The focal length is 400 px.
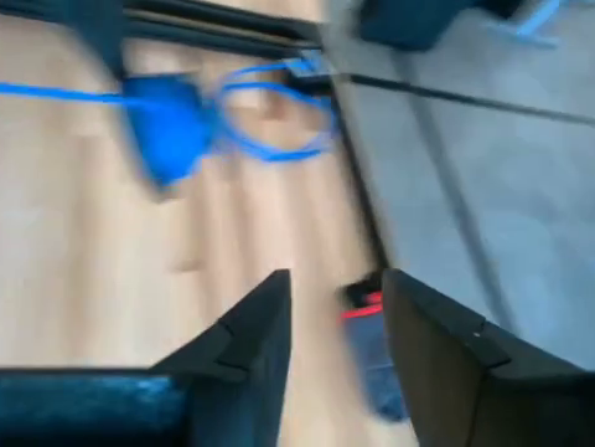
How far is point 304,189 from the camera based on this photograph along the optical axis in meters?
0.49

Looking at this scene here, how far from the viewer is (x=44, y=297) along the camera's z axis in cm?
33.5

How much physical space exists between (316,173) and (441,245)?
1.31 m

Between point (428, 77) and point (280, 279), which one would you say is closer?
point (280, 279)

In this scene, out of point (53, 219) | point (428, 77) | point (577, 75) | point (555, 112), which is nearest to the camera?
point (53, 219)

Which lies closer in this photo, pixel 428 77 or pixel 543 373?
pixel 543 373

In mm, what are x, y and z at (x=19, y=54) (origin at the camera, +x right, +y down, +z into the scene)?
(-305, -186, 430)

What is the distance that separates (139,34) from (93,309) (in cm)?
35.2

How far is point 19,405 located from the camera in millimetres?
34

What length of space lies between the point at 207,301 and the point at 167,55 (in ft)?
1.07

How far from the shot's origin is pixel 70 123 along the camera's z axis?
416mm

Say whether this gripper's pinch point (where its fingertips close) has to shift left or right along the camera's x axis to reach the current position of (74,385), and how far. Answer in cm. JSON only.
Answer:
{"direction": "left", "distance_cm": 3.0}

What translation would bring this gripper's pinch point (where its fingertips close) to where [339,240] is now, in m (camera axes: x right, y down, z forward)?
(0.039, 0.002, 0.366)

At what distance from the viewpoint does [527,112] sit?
96.90 inches

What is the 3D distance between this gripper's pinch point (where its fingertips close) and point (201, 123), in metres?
0.10

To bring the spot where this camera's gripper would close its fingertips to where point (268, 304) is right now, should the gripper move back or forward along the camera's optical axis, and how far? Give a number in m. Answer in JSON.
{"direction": "back", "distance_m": 0.030}

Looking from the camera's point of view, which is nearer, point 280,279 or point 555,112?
point 280,279

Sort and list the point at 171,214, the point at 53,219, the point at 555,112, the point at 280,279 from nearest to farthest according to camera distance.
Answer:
the point at 280,279
the point at 53,219
the point at 171,214
the point at 555,112

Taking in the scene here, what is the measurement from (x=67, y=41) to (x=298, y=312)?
41.0cm

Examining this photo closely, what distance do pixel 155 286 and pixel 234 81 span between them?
29.7cm

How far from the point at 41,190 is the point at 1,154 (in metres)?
0.05

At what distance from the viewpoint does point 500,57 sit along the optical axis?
265.8 centimetres

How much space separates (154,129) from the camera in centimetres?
16.5

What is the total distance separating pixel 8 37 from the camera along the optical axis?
0.43 metres

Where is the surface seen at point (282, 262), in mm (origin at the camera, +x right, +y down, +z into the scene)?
(-17, 42, 434)

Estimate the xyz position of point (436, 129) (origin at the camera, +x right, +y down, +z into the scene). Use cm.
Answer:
(71.5, -48.0, 201.9)

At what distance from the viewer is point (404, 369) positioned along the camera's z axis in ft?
0.29
